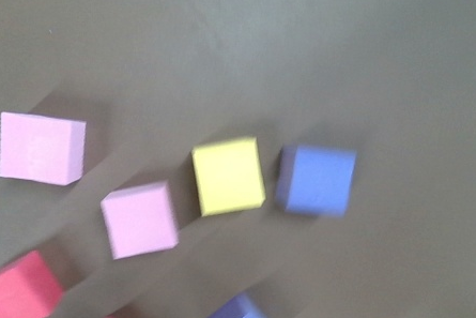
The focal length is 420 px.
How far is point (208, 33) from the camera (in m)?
0.43
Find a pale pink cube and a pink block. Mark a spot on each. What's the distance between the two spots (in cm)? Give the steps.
Pale pink cube: at (138, 212), depth ~ 40.3 cm
Pink block: at (21, 292), depth ~ 40.6 cm
Gap across the image ~ 14.1 cm
Depth gap = 40.6 - 40.3 = 0.3 cm
Straight-line distance = sqrt(gap across the image**2 + depth gap**2) = sqrt(14.1**2 + 0.3**2) = 14.1 cm
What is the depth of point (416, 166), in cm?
47.8
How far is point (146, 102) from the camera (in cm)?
43.9
